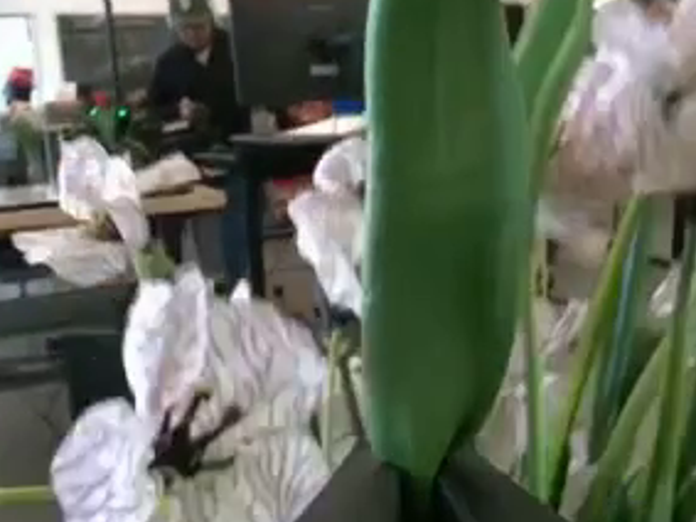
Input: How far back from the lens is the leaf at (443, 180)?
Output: Approximately 0.10 meters.
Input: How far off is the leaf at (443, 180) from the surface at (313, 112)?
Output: Approximately 3.21 meters.
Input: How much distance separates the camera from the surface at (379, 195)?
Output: Approximately 0.10 meters.
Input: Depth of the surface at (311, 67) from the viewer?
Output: Approximately 3.20 meters.
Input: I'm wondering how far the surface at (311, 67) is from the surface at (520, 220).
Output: Approximately 3.19 meters.
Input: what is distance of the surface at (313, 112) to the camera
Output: Approximately 3.25 meters.
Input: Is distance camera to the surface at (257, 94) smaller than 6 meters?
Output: Yes.
